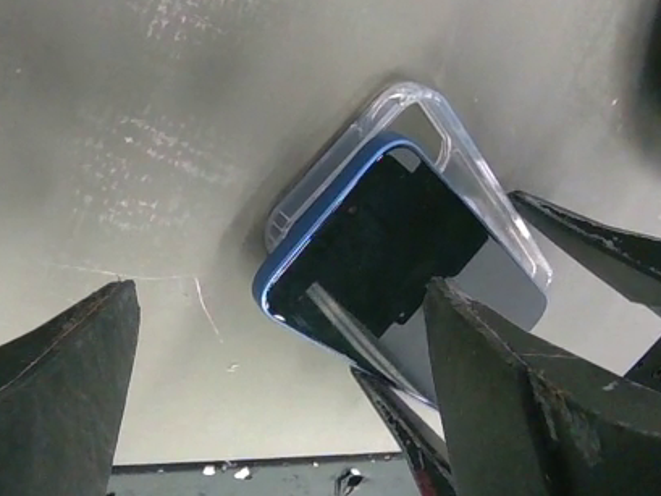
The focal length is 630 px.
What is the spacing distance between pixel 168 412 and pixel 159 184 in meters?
0.09

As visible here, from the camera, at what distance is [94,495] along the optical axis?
0.384ft

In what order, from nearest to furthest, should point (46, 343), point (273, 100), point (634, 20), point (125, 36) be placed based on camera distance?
point (46, 343) → point (125, 36) → point (273, 100) → point (634, 20)

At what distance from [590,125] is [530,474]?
0.21m

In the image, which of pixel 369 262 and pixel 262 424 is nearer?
pixel 369 262

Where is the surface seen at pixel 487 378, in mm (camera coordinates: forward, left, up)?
(108, -26, -21)

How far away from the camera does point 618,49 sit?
10.08 inches

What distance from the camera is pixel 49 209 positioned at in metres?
0.16

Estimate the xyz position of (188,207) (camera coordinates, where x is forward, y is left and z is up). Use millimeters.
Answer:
(184, 42, 12)

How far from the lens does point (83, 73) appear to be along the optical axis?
5.83 inches

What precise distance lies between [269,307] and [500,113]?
0.374 feet

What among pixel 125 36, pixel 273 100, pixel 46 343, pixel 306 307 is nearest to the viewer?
pixel 46 343

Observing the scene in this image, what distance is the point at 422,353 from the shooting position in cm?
24.2

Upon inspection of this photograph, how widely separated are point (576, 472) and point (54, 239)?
0.14 metres

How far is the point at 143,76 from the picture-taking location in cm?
15.7

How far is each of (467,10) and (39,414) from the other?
0.577 feet

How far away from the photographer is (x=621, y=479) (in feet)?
0.22

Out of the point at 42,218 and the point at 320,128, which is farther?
the point at 320,128

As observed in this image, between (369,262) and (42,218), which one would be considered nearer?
(42,218)

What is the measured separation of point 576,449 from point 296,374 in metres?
0.18

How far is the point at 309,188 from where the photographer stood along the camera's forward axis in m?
0.20

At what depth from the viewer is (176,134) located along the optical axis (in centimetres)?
17.0

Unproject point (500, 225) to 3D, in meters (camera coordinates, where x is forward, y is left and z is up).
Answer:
(0.268, -0.070, 0.010)
